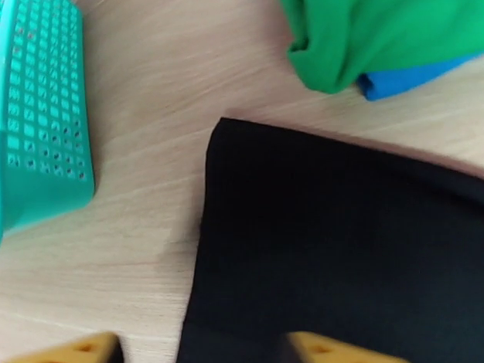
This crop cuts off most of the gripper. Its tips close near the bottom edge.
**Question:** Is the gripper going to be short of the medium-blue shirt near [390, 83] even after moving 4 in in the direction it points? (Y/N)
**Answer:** N.

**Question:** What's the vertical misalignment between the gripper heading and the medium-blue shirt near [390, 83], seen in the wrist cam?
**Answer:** 3 in up.

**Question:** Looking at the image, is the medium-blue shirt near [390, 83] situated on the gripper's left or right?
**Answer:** Right.

